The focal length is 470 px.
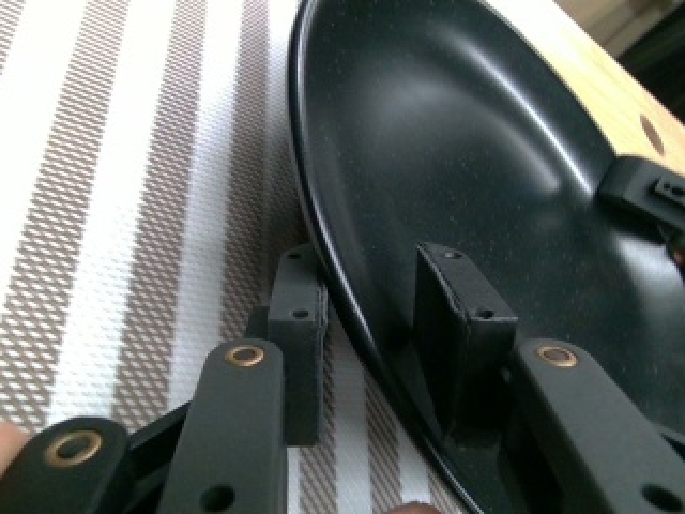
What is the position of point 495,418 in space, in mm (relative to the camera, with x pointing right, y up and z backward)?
(26, -28, -80)

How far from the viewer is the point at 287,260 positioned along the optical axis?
9.5 cm

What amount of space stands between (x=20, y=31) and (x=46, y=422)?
3.64 inches

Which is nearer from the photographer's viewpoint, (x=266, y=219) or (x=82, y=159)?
(x=82, y=159)

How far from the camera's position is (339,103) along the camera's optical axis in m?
0.149

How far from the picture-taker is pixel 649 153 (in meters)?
0.439

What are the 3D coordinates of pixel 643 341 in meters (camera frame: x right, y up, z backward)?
(0.126, -0.035, -0.196)

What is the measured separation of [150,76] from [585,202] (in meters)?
0.192

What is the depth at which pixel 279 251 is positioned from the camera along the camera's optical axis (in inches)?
5.31

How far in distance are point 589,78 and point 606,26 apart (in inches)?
65.98

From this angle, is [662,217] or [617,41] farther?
[617,41]

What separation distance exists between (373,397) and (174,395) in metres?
0.059

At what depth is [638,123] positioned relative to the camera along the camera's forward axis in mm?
458

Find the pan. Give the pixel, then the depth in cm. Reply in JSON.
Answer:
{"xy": [476, 161], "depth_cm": 19.6}

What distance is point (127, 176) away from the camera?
0.114 m

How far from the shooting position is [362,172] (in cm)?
15.0

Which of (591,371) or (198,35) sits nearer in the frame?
(591,371)

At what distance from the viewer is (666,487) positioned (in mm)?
50
